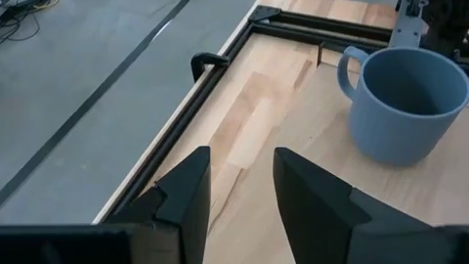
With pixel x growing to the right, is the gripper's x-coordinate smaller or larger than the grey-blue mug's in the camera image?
smaller
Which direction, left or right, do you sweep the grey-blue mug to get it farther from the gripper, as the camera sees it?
right
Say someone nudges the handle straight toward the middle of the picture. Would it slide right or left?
left
